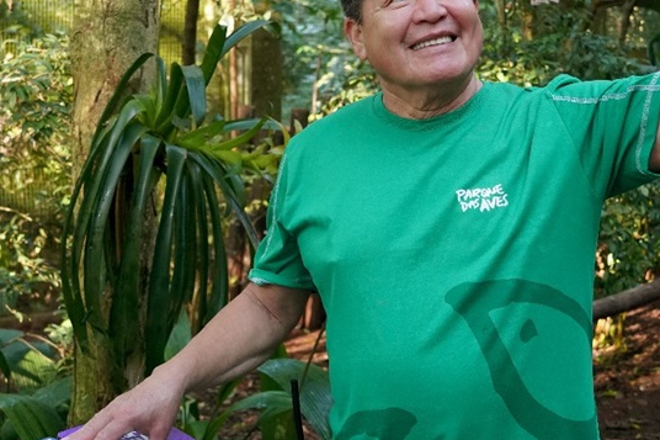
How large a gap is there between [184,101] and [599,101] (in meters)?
1.02

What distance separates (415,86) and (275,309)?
16.0 inches

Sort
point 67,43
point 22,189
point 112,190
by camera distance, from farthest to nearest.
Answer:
point 22,189 → point 67,43 → point 112,190

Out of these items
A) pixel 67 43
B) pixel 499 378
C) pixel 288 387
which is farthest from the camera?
pixel 67 43

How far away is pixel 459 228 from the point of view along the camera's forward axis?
1449 mm

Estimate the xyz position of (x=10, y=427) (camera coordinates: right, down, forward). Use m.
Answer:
(-0.84, 0.54, 3.04)

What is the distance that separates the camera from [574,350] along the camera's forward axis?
1454 mm

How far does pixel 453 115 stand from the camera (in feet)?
5.08

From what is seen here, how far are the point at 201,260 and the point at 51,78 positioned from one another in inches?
68.1

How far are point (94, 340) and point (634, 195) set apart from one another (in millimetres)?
2798

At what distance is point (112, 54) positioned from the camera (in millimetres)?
2355

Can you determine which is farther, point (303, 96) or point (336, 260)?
point (303, 96)

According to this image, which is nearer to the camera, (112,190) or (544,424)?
(544,424)

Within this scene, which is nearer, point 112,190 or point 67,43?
point 112,190

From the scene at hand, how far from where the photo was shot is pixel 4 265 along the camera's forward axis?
464 cm

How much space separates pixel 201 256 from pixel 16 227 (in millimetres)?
2663

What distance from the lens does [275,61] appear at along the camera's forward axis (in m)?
5.70

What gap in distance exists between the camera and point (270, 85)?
572cm

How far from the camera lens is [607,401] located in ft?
16.3

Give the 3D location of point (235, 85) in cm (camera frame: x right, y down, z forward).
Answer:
(-51, -72, 614)

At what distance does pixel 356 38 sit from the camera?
1.67 metres

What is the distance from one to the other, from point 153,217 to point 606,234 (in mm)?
2591

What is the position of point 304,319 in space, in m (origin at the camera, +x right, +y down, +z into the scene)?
(-0.14, 0.53, 6.18)
